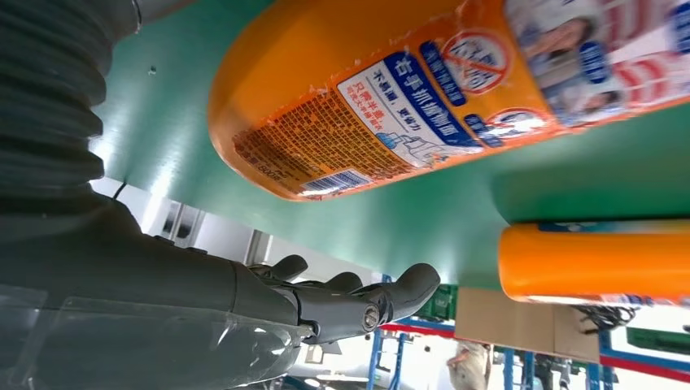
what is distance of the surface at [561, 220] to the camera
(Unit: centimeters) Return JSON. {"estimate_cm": 31.0}
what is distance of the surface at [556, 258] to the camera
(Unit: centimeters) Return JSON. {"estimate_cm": 29.4}
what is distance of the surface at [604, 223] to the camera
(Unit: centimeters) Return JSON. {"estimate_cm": 28.6}
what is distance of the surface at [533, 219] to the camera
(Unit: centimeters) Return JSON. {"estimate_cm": 31.9}
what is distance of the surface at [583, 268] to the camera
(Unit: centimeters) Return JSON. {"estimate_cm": 28.1}
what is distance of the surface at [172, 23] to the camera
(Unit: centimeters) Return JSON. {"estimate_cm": 18.8}
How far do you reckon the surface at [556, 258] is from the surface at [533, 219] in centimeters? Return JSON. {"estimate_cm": 4.1}
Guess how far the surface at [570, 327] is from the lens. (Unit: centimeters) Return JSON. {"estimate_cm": 63.4}
